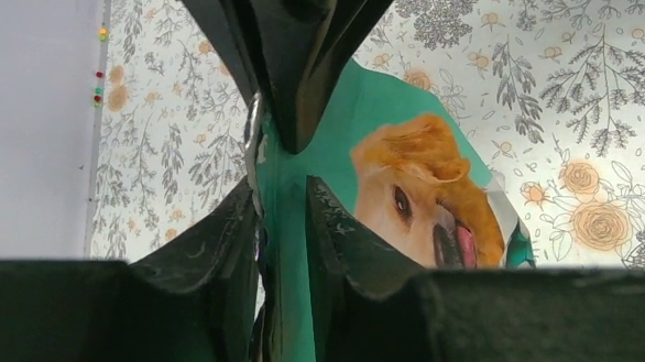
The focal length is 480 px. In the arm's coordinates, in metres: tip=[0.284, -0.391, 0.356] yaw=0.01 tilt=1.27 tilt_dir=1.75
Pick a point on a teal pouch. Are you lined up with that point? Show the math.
Teal pouch: pixel (398, 165)
Where the gripper would land if lowered vertically: (458, 261)
Gap right in the image ≈ 0.021 m (measured parallel to the ground, though from here the point appears left of the landing spot)
Gap up in the image ≈ 0.020 m
Image right, in the arm's axes = (cos(yaw), sin(yaw)) = (cos(0.01), sin(0.01)) = (1.000, 0.010)
Image up, in the arm's axes = (-sin(yaw), cos(yaw)) = (-0.010, 1.000)
Move = gap right * image right + gap up * image up = 0.021 * (1.000, 0.010) + 0.020 * (-0.010, 1.000) = (0.021, 0.020) m
Goal = tip + move = (0.284, -0.391) + (0.021, 0.020) = (0.305, -0.371) m
Distance to move = sqrt(0.021^2 + 0.020^2) = 0.029 m
Lined up (within 0.02 m)? 0.029 >= 0.02, so no
